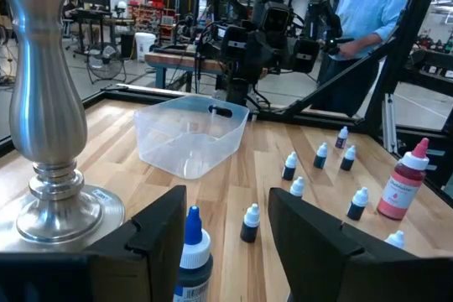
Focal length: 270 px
(1) Which piece, right or left, would the white cap at (252, 217) land in if the picture were sliced top to bottom at a point between the bottle at (404, 183) and the white cap at (252, 217)?
Options: right | left
Solution: left
(2) Which side edge of the image does the white cap at (252, 217) fail to be nearer to than the bottle at (404, 183), right or left?
Options: right | left
Solution: right
